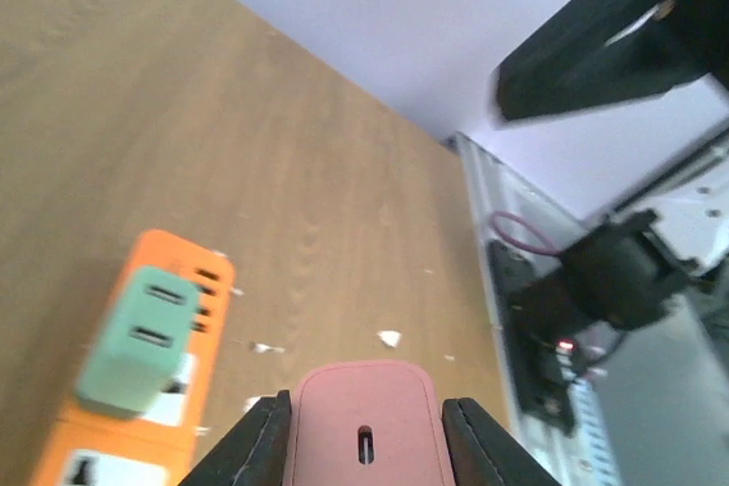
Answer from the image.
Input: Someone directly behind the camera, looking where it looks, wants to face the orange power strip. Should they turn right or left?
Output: Left
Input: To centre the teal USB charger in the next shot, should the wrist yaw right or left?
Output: Left
